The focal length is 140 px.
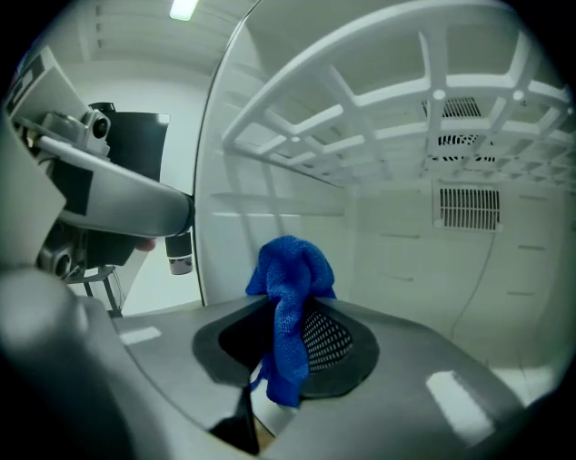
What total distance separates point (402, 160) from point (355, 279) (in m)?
0.196

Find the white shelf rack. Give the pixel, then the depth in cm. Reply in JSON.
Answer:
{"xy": [378, 116], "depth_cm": 15.2}

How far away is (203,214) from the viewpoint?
0.244ft

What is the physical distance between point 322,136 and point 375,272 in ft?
0.677

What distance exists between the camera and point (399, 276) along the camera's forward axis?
15.9 centimetres

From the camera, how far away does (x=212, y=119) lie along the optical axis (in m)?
0.068

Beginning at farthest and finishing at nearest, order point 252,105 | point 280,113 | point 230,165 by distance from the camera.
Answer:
point 280,113
point 230,165
point 252,105

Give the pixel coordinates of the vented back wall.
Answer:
[464,207]

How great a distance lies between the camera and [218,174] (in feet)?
0.252

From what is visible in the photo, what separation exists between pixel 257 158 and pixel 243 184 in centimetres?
2.4

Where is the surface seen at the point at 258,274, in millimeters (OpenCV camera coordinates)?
(-22, 33, 98)

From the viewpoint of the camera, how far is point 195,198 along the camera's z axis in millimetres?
71

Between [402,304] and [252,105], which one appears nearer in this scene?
[252,105]

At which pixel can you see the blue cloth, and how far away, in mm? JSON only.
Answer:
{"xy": [289, 279], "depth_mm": 90}

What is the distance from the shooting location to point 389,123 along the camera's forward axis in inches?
5.66

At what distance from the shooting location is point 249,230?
0.312 feet

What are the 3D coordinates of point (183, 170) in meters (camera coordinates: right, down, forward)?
(-0.595, -0.338, 0.638)

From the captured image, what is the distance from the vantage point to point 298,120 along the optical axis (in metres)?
0.117

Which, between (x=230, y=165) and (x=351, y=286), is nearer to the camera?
(x=230, y=165)

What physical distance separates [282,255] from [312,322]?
51 millimetres
